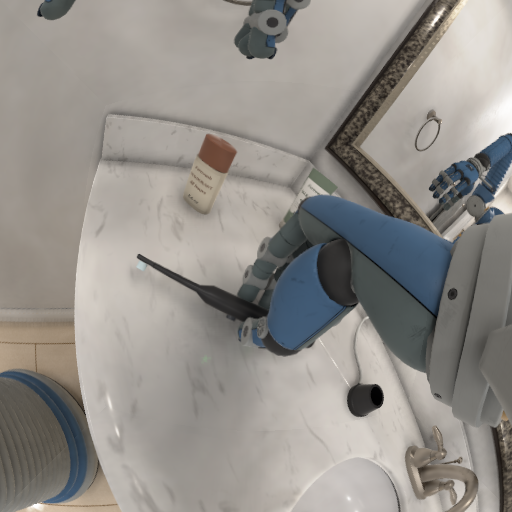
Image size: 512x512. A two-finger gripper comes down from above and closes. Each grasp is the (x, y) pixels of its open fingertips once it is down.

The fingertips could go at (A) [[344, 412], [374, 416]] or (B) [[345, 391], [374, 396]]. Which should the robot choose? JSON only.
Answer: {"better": "B", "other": "slips"}

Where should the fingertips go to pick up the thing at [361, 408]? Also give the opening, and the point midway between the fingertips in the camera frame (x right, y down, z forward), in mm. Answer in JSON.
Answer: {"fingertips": [[352, 423], [368, 381]], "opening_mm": 90, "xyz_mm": [172, 237, 281]}

